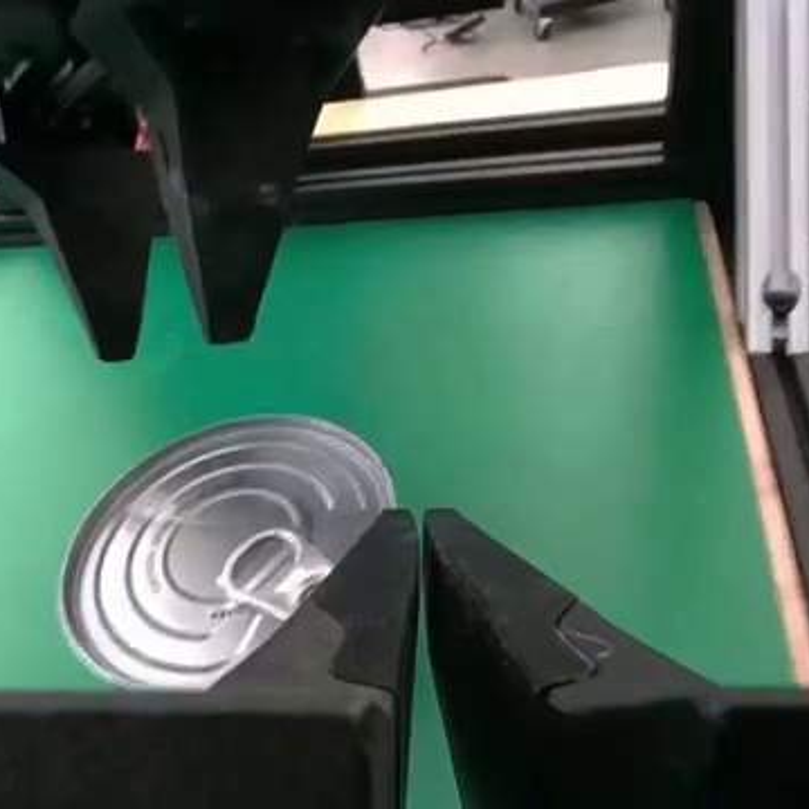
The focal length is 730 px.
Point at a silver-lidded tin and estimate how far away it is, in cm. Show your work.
Position in the image: (223, 526)
Edge pixels: (88, 664), (330, 422)
Size in pixels = sqrt((330 - 88)^2 + (664 - 422)^2) = 342 px
True size: about 8.4 cm
Depth = focal length * true size / size in pixels = 730 * 8.4 / 342 = 17.9 cm
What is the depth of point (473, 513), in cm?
20.8
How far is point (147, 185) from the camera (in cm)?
24.1
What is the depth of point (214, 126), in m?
0.164
